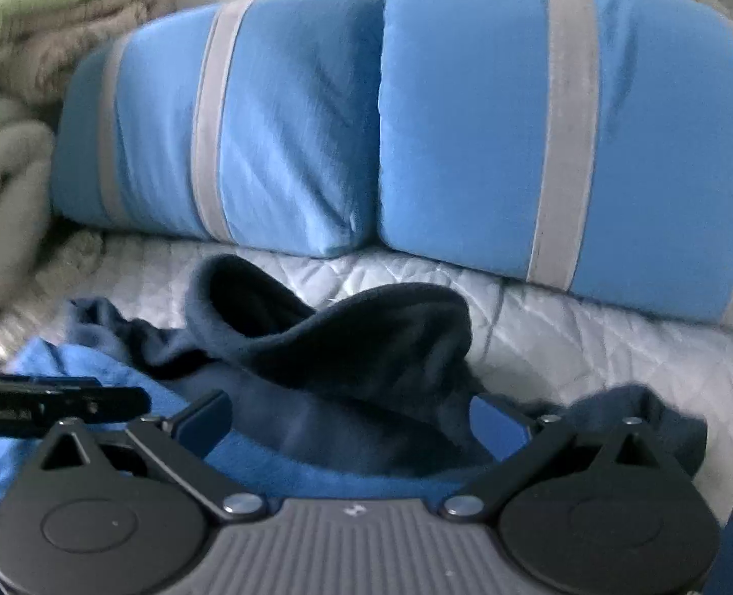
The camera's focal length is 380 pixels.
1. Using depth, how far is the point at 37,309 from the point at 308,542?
606 millimeters.
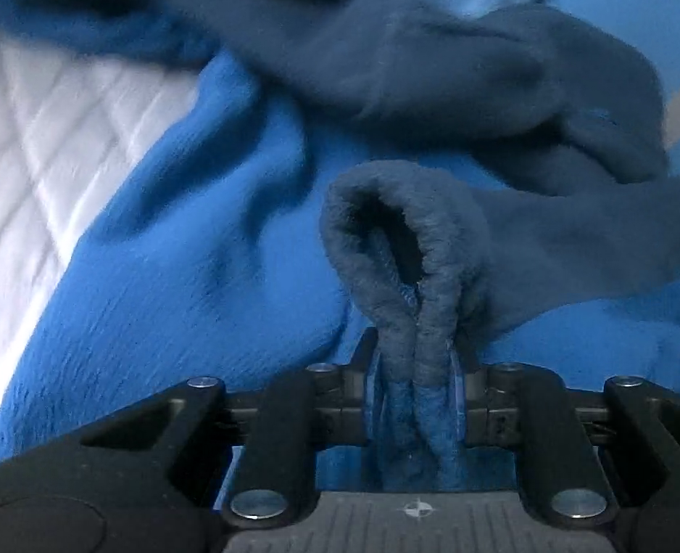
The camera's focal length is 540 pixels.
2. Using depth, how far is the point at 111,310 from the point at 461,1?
378 millimeters.
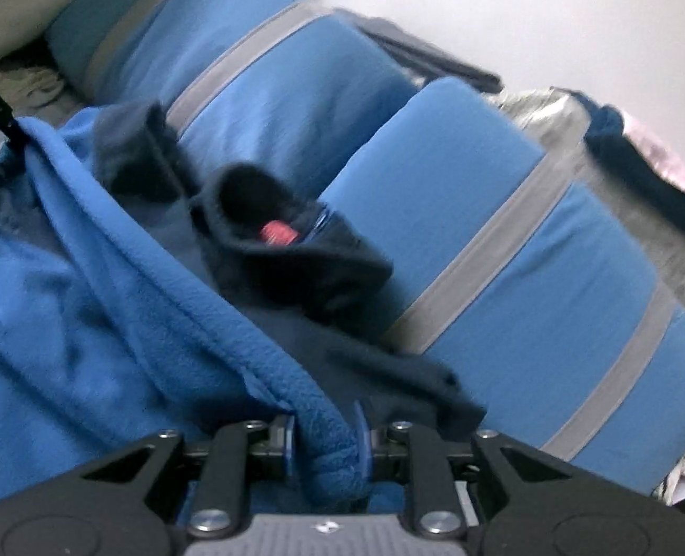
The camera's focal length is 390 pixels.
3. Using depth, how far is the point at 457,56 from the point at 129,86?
591 millimeters.
